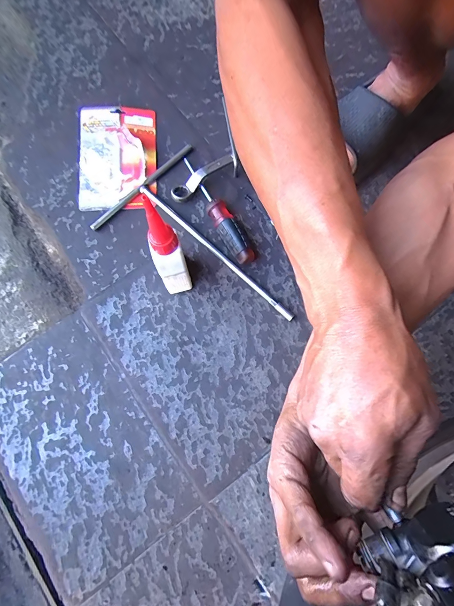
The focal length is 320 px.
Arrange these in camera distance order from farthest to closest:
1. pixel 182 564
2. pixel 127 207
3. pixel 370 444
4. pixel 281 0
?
1. pixel 127 207
2. pixel 182 564
3. pixel 281 0
4. pixel 370 444

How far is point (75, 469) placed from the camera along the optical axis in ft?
1.284

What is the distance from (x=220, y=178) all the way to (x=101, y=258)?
0.696 feet

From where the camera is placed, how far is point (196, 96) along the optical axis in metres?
0.504

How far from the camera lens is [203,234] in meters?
0.459

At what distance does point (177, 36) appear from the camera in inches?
20.98

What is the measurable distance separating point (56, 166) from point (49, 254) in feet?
0.434

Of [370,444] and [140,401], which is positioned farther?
[140,401]

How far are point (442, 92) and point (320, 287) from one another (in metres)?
0.530

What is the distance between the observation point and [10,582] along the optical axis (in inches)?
15.46

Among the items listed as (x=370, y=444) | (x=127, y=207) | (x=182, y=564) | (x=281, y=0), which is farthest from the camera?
(x=127, y=207)

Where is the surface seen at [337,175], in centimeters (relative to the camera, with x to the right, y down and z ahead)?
(7.2, -8.3, 20.5)

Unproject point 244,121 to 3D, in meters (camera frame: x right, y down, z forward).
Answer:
(0.012, -0.127, 0.220)

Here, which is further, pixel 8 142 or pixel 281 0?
pixel 8 142

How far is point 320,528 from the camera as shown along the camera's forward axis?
17.7 cm

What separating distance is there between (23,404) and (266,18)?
1.549 feet

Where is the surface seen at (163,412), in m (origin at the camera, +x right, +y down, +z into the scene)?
(-0.081, 0.140, 0.403)

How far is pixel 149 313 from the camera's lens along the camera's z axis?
0.431 metres

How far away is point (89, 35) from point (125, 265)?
0.400 metres

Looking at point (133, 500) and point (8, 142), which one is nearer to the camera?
point (133, 500)

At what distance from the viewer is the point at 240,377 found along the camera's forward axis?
1.362 feet

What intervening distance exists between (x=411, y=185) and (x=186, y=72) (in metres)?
0.436

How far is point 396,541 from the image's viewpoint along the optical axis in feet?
0.589
